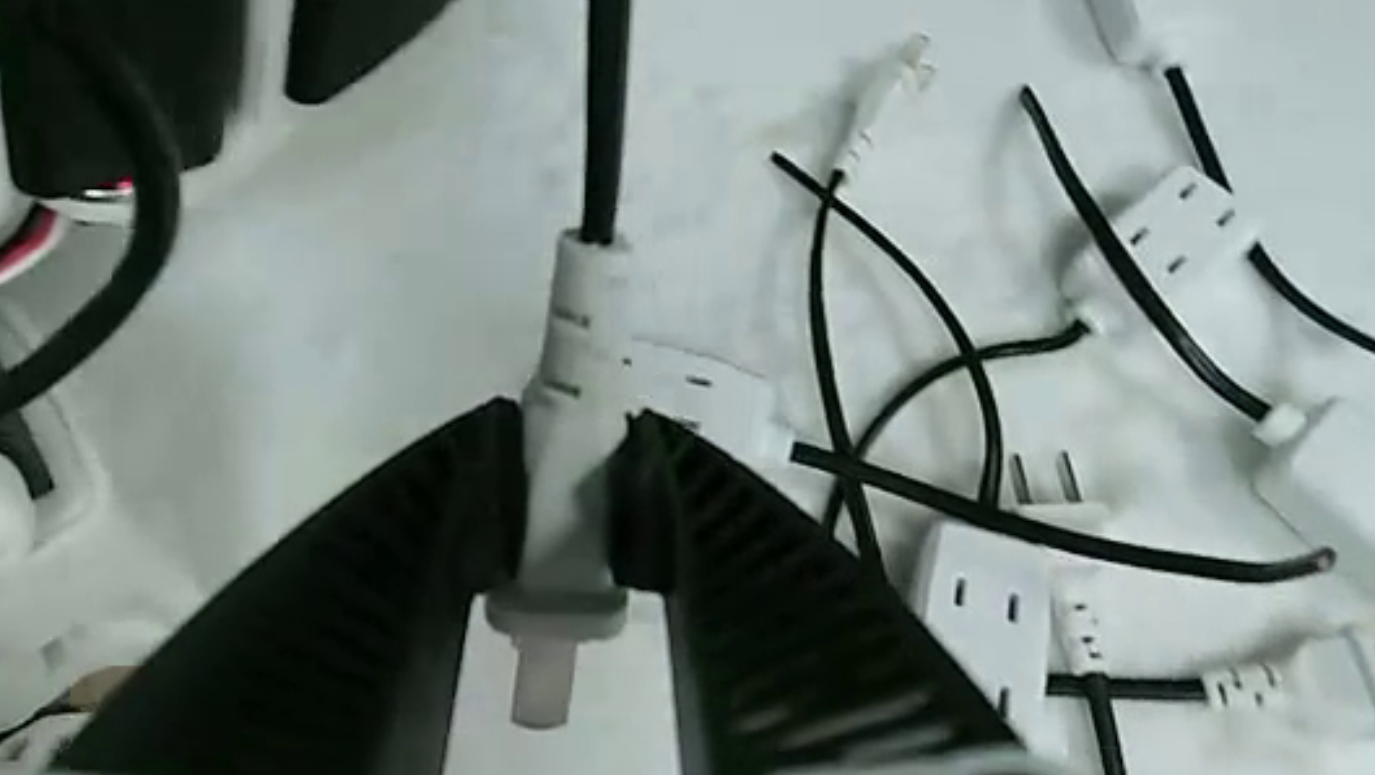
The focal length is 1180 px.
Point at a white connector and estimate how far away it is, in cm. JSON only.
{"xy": [1352, 682], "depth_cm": 26.3}
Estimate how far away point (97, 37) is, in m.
0.124
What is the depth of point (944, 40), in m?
0.396
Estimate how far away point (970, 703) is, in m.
0.087
